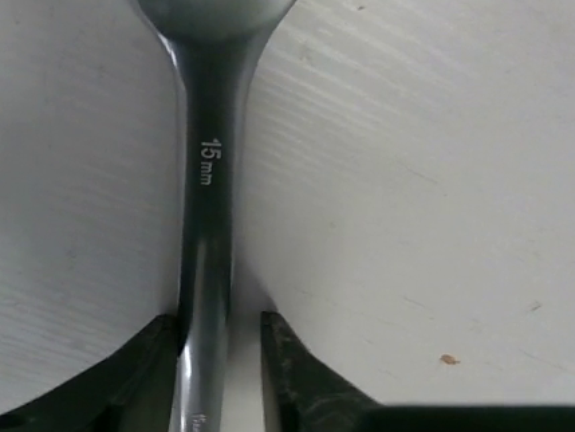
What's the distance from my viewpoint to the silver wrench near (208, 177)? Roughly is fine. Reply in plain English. That's 4 inches.
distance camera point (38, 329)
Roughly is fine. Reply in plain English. About 5 inches.
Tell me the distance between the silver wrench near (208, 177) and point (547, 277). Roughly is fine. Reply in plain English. Around 4 inches.
